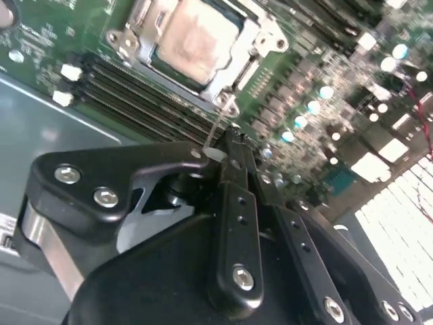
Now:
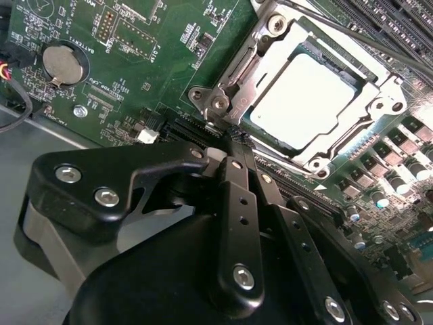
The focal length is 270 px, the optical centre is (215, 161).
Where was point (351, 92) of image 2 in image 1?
[235, 28]
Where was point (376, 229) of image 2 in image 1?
[293, 169]
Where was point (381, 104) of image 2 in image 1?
[264, 40]
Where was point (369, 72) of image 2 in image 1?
[249, 11]
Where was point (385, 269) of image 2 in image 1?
hidden
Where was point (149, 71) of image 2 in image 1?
[71, 17]
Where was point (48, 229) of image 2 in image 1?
on the gripper
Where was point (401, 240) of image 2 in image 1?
[317, 179]
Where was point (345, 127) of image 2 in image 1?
[239, 62]
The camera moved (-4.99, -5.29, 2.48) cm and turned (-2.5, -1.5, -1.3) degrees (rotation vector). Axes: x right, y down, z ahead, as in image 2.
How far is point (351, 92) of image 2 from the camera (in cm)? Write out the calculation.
In image 1: (235, 28)
Lens distortion: small
With the camera's turn undone = (235, 28) rotated by (2.5, 1.5, 1.3) degrees = (246, 13)
Shift in x = 246 - 351 = -105 px
Pixels from centre = 246 - 215 = 31 px
Depth = (focal length · move right - pixels from centre · move ahead) / shift = (270 · (-4.99) - 31 · 2.48) / (-105) = (-1347.3 - 76.88) / (-105) = -1424.18 / (-105) = 13.6 cm
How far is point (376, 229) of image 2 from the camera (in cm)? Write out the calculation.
In image 1: (293, 169)
Lens distortion: small
With the camera's turn undone = (293, 169) rotated by (2.5, 1.5, 1.3) degrees = (301, 159)
Shift in x = 301 - 376 = -75 px
Pixels from centre = 301 - 215 = 86 px
Depth = (focal length · move right - pixels from centre · move ahead) / shift = (270 · (-4.99) - 86 · 2.48) / (-75) = (-1347.3 - 213.28) / (-75) = -1560.58 / (-75) = 20.8 cm
